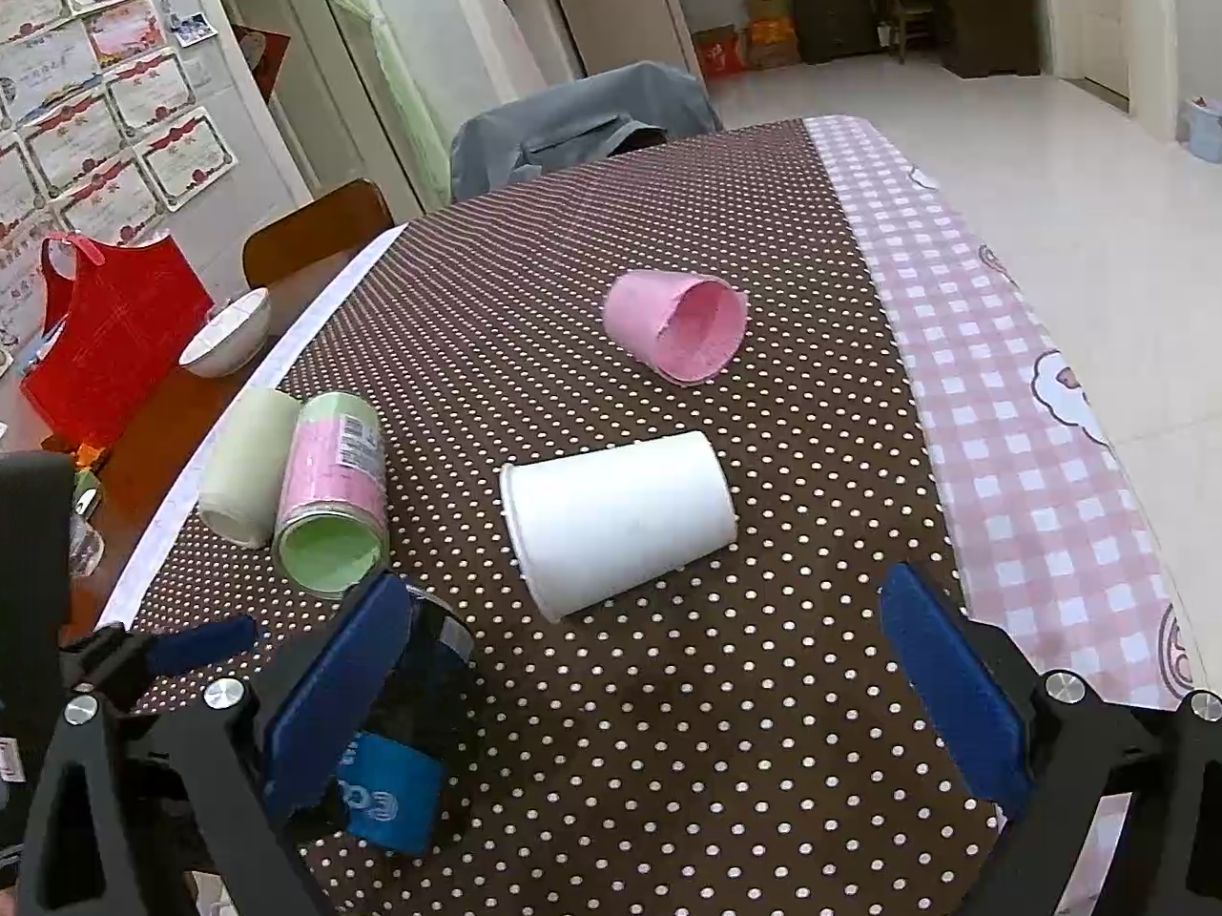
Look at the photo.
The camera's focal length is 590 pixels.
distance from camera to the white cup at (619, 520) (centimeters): 22.8
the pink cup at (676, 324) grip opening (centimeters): 6.1
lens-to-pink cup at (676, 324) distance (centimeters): 33.9
